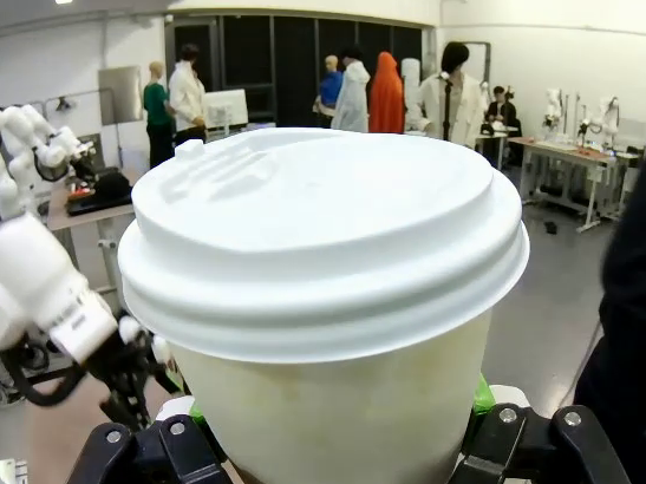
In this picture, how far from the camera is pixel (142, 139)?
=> 592 cm
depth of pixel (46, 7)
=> 391 cm
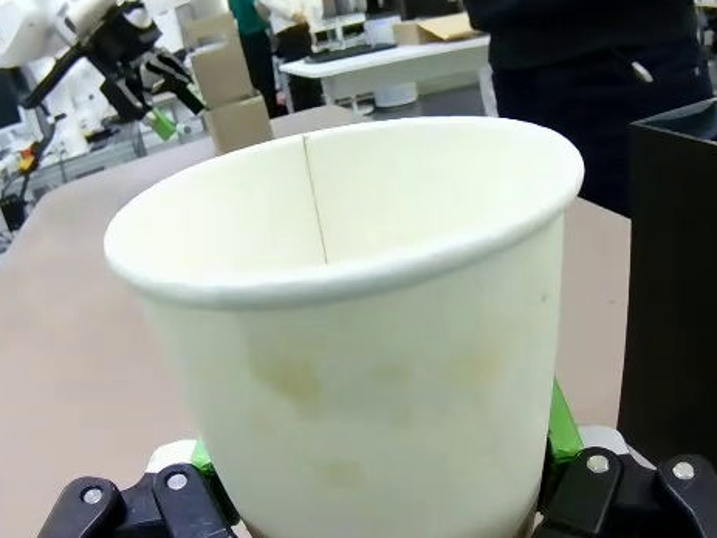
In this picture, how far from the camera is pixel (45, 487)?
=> 27 cm
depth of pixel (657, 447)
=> 21 cm
